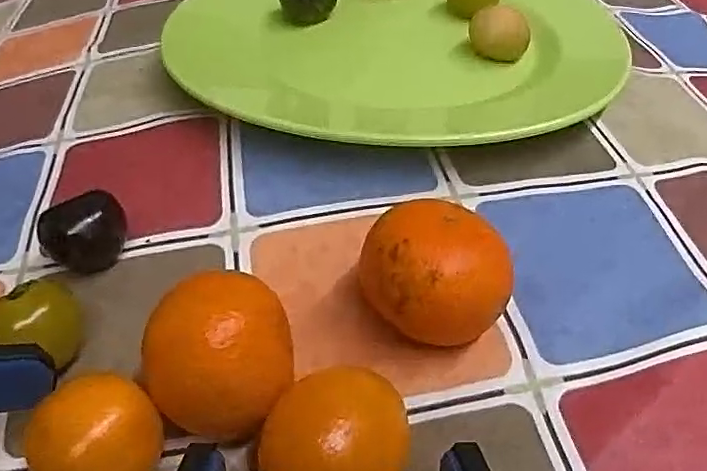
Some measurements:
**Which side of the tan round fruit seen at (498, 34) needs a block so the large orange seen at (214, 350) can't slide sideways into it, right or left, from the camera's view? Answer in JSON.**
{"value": "left"}

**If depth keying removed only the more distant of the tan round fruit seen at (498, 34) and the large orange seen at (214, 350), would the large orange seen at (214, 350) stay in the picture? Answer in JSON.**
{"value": "yes"}

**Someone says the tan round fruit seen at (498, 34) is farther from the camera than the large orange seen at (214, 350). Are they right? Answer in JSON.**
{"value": "yes"}

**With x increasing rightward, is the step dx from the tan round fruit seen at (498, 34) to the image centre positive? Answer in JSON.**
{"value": "no"}

